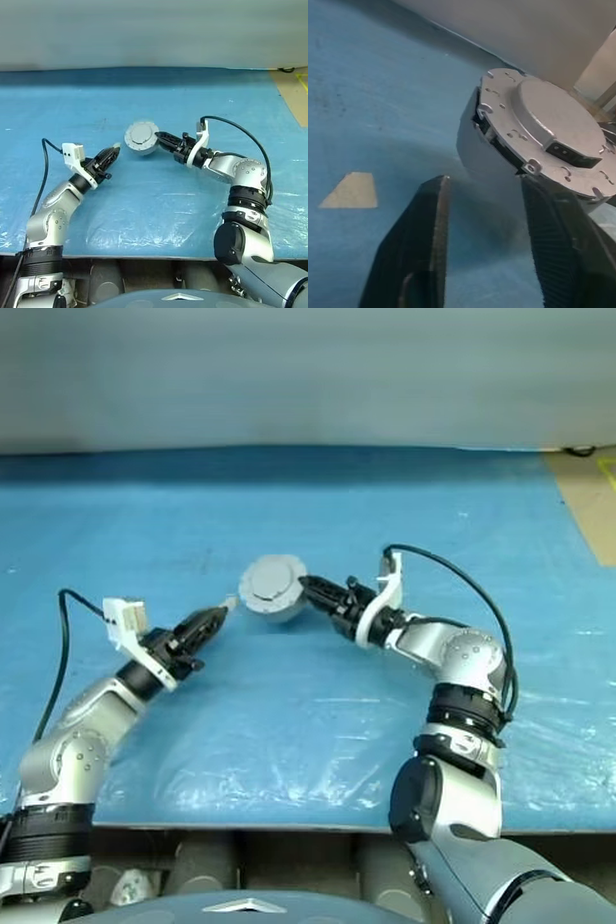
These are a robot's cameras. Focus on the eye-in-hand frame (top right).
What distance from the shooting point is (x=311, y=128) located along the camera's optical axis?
0.538ft

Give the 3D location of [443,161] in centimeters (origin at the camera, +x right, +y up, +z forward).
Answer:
(-1.5, -0.6, 21.9)

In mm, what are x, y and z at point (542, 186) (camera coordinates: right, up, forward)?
(25, -10, 91)

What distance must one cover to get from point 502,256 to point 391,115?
0.133 metres

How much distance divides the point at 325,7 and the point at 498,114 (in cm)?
26.4

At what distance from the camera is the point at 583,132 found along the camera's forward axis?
0.162 metres

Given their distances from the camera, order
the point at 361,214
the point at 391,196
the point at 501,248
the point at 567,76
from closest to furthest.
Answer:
1. the point at 361,214
2. the point at 391,196
3. the point at 501,248
4. the point at 567,76

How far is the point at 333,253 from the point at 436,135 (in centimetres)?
14.1

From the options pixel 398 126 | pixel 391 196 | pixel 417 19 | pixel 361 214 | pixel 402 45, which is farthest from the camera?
pixel 417 19

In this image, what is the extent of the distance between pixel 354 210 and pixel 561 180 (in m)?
0.102

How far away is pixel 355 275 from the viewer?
0.385 feet

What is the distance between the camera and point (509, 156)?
0.138 meters

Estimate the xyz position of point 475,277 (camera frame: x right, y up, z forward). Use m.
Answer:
(0.008, -0.068, 0.156)

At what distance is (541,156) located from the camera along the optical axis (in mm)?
140

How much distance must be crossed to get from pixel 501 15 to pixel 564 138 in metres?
0.477

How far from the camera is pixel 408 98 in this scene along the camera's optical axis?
262 mm

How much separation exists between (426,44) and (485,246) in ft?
1.076

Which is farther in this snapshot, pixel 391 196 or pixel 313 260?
pixel 391 196

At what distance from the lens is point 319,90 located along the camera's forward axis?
194 millimetres

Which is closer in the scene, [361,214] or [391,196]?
[361,214]

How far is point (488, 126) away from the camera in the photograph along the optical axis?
145mm

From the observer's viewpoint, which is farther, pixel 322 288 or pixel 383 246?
pixel 322 288

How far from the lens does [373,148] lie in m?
0.183
